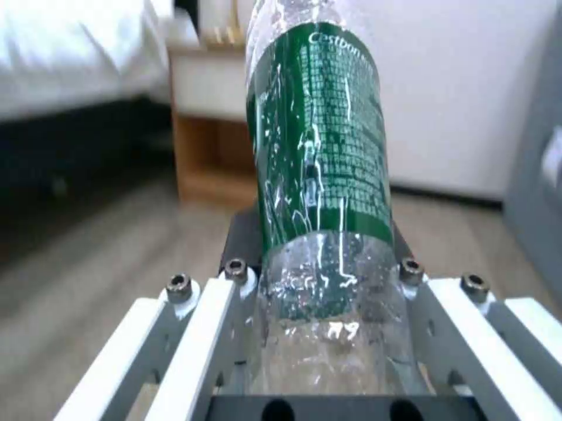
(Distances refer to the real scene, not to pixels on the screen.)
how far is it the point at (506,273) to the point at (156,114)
roughly 1.220 meters
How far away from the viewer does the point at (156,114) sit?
roughly 1.054 meters
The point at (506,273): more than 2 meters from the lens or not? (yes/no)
no
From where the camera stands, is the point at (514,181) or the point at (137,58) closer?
the point at (137,58)
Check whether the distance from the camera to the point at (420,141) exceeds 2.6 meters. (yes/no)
no
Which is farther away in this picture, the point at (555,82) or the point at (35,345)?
the point at (555,82)
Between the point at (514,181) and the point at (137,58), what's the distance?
roughly 1.293 meters
